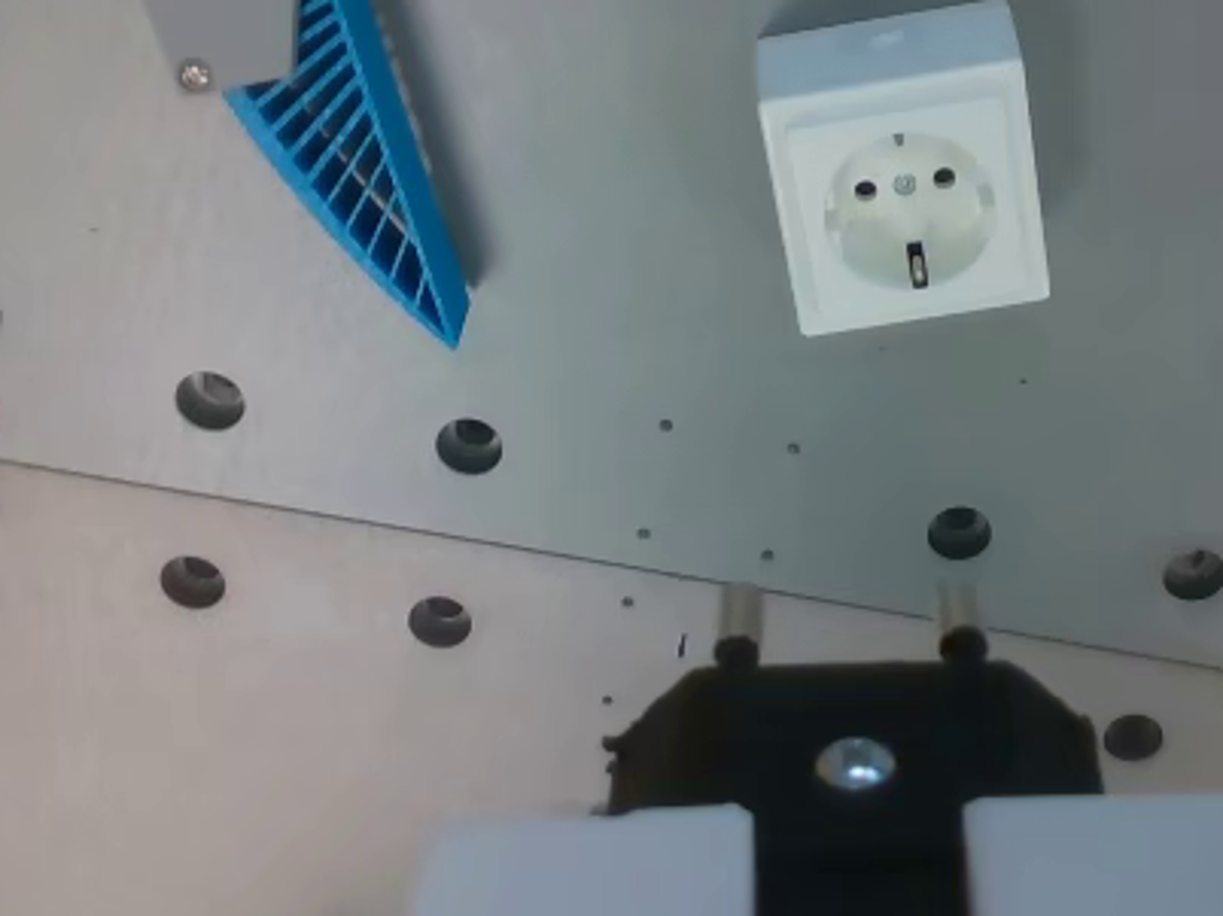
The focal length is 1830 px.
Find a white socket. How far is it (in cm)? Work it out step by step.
Location: (898, 120)
Edge pixels: (880, 22), (927, 314)
Span in pixels = sqrt((927 - 880)^2 + (314 - 22)^2) = 296 px
Physical span: about 7.1 cm
Distance = focal length * physical span / span in pixels = 1830 * 7.1 / 296 = 43.9 cm
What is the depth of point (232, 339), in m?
0.498
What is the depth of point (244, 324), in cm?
49.6
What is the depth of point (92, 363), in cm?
50.3
